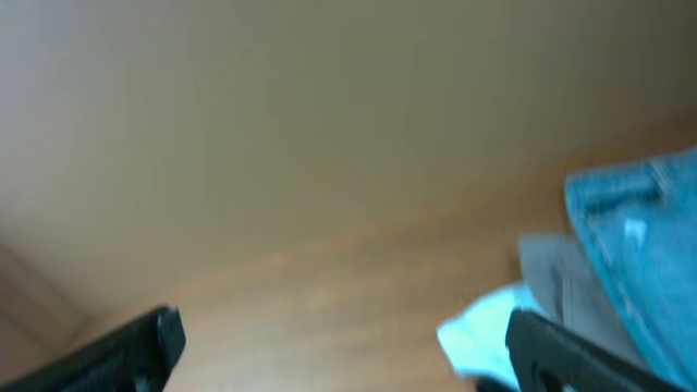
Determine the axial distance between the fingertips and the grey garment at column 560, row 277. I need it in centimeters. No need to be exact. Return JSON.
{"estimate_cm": 23}

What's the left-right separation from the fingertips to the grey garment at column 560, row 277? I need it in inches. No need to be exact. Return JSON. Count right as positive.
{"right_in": 9}

